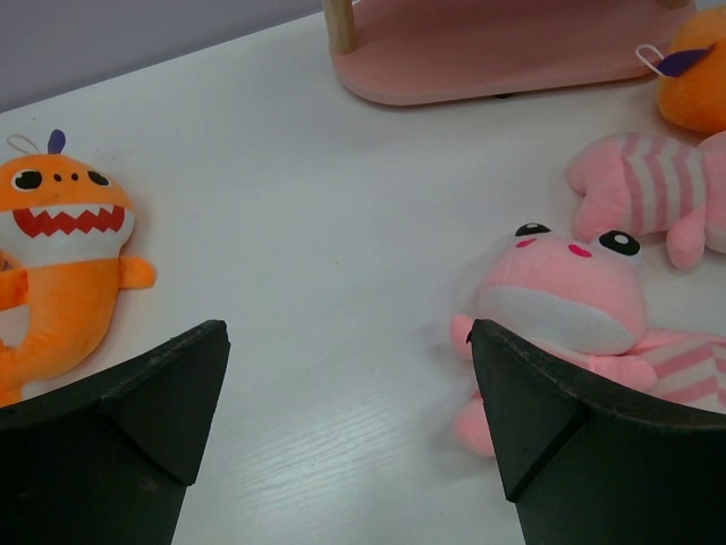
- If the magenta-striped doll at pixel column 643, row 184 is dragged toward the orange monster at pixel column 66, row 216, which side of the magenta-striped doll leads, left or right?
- left
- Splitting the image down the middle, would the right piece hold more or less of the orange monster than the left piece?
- less
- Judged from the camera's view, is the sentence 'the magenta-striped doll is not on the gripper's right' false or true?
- false
